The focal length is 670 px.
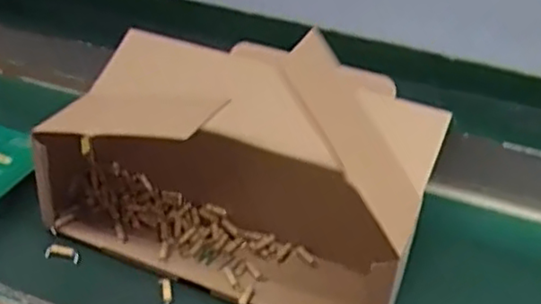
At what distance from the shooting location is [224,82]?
53.7 cm

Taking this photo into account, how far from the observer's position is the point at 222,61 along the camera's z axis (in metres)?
0.533

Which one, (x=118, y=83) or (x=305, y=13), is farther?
(x=305, y=13)

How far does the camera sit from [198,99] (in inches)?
20.95

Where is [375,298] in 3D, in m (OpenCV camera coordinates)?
(0.063, 0.088, 0.403)

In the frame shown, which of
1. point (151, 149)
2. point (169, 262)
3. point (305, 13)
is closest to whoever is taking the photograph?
point (169, 262)

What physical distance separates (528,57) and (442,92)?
0.813 ft

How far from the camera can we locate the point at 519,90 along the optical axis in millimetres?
1961

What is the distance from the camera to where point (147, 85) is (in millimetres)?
514

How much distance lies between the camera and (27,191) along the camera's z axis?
53.8 cm

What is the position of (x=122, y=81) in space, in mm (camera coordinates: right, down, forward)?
(-112, -53, 505)

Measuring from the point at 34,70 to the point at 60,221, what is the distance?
261 mm

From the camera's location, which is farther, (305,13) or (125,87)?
(305,13)

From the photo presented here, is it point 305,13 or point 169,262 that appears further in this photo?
point 305,13

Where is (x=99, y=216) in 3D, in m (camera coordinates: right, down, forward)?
(-0.134, 0.051, 0.521)

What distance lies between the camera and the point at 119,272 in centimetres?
48.7

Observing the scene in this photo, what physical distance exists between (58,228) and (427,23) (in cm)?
144.9

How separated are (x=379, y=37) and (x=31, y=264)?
1.448 meters

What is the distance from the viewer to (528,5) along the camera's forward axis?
177.6 cm

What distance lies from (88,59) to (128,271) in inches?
10.47

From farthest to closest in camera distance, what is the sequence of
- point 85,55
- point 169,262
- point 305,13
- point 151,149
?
point 305,13 > point 85,55 > point 151,149 > point 169,262

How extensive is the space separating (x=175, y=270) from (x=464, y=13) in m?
1.487

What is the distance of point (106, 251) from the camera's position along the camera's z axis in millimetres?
490
